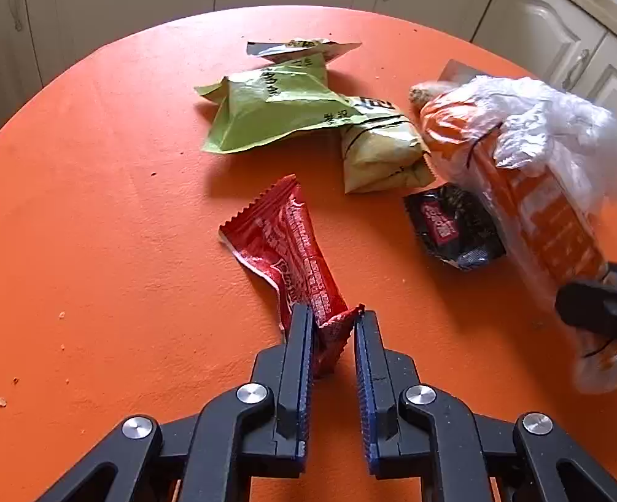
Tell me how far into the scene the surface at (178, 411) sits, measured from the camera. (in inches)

6

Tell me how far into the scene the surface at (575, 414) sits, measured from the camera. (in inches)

6

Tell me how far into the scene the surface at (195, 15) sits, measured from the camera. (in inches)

26

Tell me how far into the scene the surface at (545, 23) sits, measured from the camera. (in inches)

32

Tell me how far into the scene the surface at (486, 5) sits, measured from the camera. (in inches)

35

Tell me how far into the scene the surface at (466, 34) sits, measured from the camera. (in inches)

38

